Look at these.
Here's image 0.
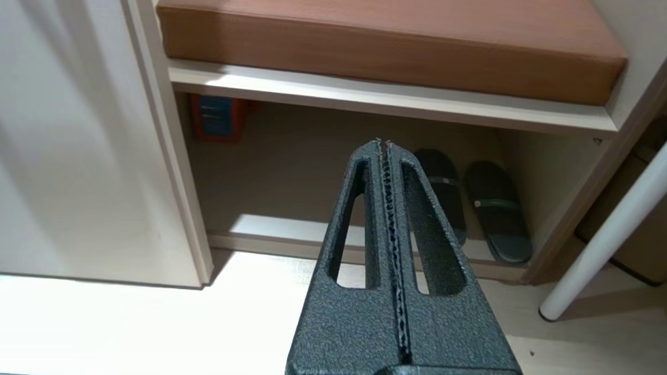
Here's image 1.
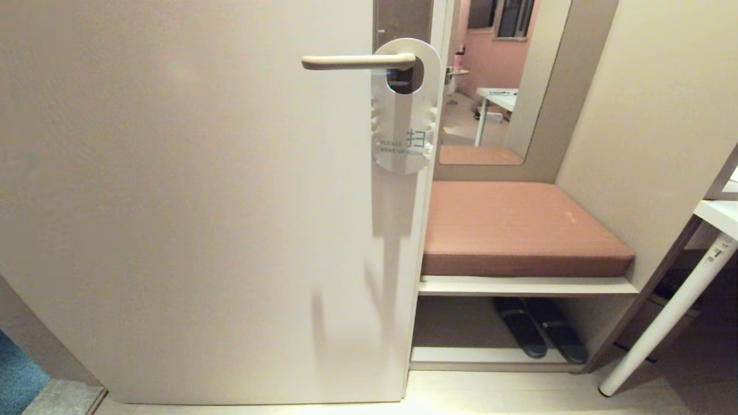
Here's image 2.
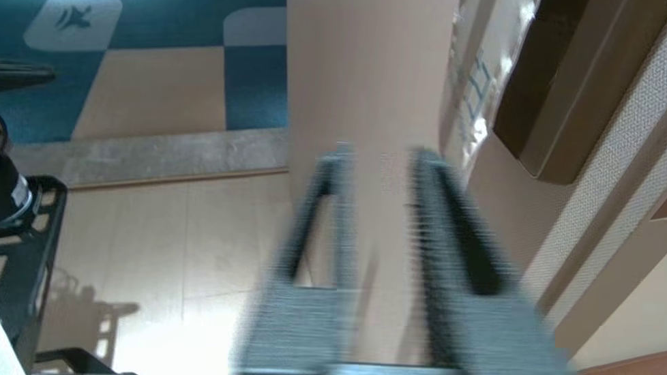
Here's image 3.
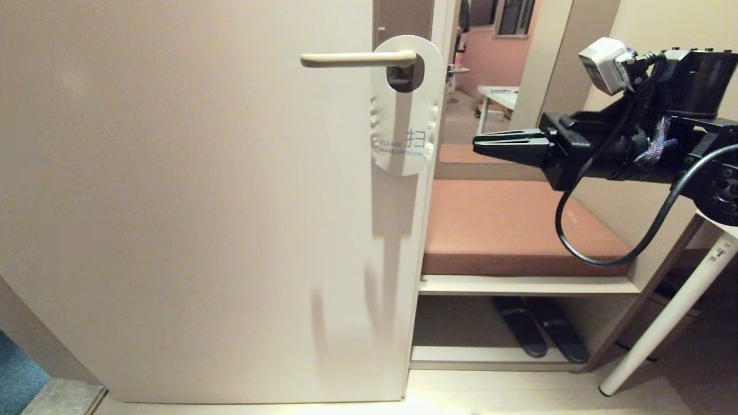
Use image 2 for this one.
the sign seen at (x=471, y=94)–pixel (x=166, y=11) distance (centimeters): 245.1
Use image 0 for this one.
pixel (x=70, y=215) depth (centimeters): 74.9
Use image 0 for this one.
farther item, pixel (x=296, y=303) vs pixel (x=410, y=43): pixel (x=296, y=303)
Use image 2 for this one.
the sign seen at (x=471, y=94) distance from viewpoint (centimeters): 18.8
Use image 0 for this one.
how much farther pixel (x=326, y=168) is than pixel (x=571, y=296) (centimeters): 24.9
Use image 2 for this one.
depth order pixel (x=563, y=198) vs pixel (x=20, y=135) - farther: pixel (x=20, y=135)
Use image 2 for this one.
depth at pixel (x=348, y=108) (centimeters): 61.4
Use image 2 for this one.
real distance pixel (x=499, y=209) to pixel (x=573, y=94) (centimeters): 11.2
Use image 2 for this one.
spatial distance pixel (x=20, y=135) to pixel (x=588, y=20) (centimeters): 180.4
